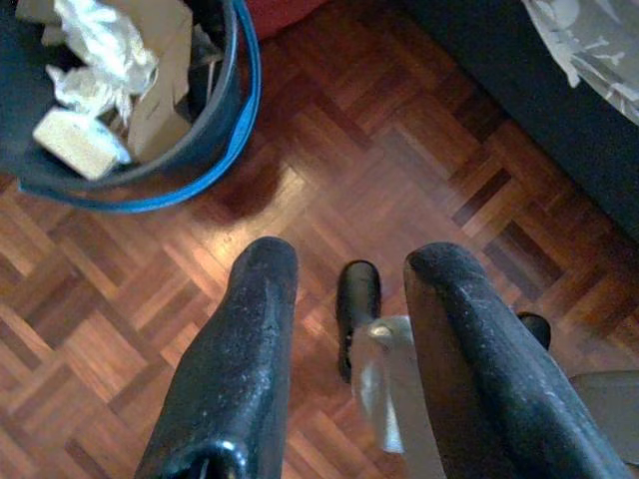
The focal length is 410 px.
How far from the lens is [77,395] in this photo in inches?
25.60

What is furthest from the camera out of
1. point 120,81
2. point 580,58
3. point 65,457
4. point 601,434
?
point 65,457

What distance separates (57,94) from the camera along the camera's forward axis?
0.512 m

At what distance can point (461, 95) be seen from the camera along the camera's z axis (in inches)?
26.55

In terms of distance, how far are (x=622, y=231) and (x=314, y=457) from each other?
63.4cm

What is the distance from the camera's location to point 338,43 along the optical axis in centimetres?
67.8

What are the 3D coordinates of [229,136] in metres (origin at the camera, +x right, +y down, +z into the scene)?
(-0.117, -0.128, 0.508)

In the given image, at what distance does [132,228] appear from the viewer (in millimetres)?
658

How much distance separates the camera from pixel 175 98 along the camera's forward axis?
44.7cm

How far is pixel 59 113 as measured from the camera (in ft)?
1.469

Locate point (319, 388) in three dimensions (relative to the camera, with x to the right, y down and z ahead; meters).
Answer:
(-0.005, 0.246, 0.657)

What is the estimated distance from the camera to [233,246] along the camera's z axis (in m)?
0.660

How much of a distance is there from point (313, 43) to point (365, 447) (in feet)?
2.214

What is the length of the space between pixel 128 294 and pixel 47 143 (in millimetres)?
291

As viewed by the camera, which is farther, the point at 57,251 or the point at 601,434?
the point at 57,251

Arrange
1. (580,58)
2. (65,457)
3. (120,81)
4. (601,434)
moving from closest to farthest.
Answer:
(601,434)
(580,58)
(120,81)
(65,457)

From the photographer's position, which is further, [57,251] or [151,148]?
[57,251]

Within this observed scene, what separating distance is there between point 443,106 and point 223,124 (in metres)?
0.394

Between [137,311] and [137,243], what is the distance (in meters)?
0.110

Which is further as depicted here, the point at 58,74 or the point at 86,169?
the point at 58,74

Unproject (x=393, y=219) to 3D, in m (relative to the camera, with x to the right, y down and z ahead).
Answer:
(0.119, -0.031, 0.670)

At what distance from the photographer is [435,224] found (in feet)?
2.197

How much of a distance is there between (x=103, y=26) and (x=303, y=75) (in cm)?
31.1
